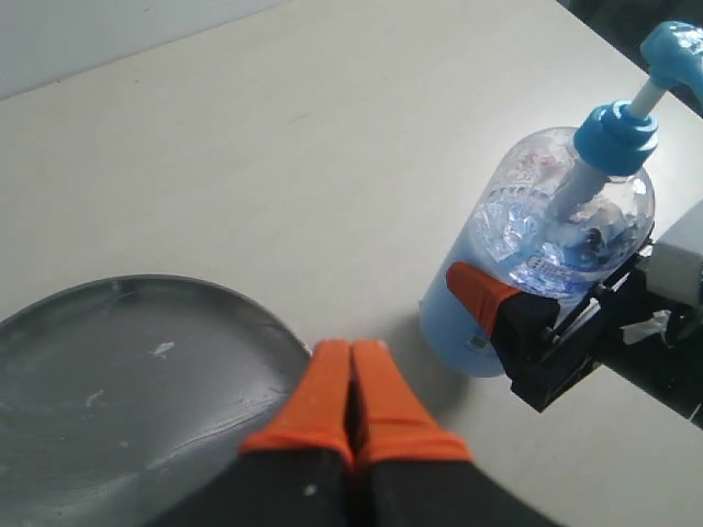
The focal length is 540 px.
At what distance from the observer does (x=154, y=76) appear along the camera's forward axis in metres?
0.507

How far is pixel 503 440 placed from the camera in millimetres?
411

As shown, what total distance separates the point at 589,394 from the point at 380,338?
0.597ft

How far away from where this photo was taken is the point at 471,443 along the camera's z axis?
0.403 m

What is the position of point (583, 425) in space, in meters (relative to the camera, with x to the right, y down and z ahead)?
(0.186, 0.149, 0.435)

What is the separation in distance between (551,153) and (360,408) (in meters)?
0.210

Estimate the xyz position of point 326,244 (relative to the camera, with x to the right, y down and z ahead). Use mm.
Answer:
(-20, 5, 460)

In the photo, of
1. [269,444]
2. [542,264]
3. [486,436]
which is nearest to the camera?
[269,444]

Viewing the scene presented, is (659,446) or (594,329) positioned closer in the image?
(594,329)

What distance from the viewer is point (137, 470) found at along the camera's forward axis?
0.337m

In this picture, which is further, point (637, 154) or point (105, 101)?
point (105, 101)

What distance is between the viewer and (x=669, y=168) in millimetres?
635

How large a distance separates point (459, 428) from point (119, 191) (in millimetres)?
323

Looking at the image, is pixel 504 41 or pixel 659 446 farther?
pixel 504 41

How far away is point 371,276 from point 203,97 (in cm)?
23.3

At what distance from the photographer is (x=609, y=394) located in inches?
17.94

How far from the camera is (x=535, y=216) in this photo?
10.56 inches

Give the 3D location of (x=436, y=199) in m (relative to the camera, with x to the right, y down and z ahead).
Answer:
(0.083, -0.038, 0.518)

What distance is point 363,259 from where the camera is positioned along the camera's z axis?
1.515 ft

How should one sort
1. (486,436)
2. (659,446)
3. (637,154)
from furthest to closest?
(659,446) → (486,436) → (637,154)

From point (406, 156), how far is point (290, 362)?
247mm

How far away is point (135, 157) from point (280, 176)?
12.1cm

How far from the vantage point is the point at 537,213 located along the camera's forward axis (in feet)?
0.877
